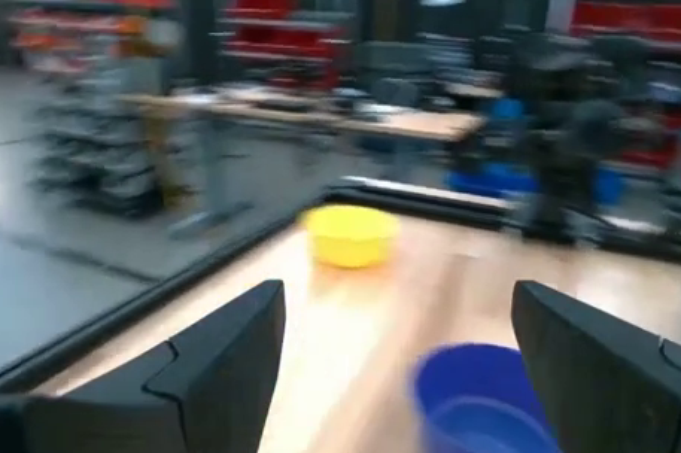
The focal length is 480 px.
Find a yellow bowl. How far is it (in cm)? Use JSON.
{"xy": [349, 246], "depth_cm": 59.3}
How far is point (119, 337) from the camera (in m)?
0.43
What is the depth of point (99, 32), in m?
2.69
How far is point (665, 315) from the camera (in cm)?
54.3
